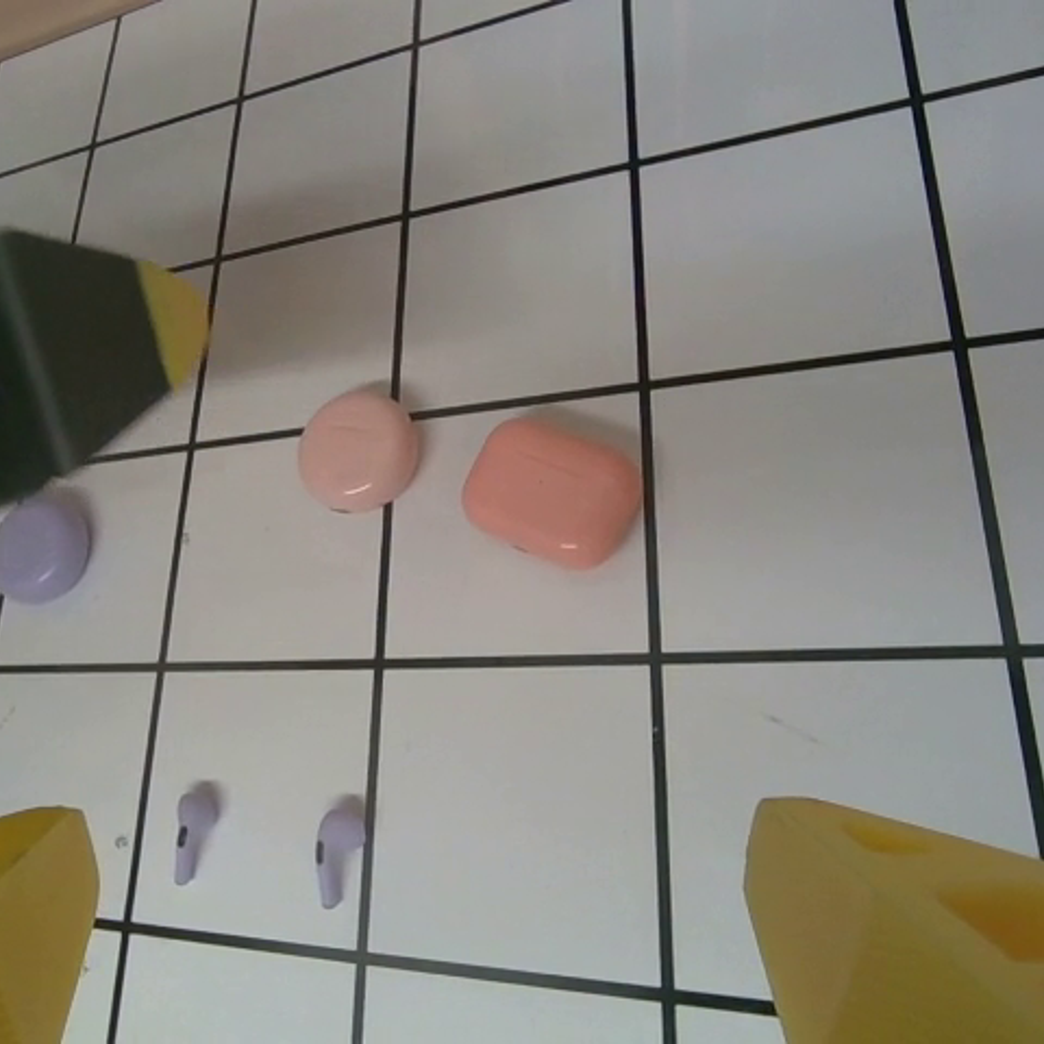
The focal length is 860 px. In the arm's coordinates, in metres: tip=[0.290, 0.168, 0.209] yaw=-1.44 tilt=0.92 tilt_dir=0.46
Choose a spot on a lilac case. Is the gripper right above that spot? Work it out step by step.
Lilac case: pixel (42, 547)
Where the gripper would land: (667, 869)
Offset right in the picture ≈ -0.250 m
Offset up in the picture ≈ 0.138 m
Picture right, in the arm's axes = (cos(yaw), sin(yaw)) = (cos(-1.44), sin(-1.44)) = (0.130, -0.991)
Picture up, in the arm's axes = (-sin(yaw), cos(yaw)) = (0.991, 0.130)
Move = offset right × picture right + offset up × picture up = -0.250 × (0.130, -0.991) + 0.138 × (0.991, 0.130) = (0.104, 0.266) m
New position = tip + move = (0.290, 0.168) + (0.104, 0.266) = (0.394, 0.434) m
Length of the move = √(0.104² + 0.266²) = 0.286 m
Lined up (within 0.02 m)? 0.286 ≥ 0.02, so no
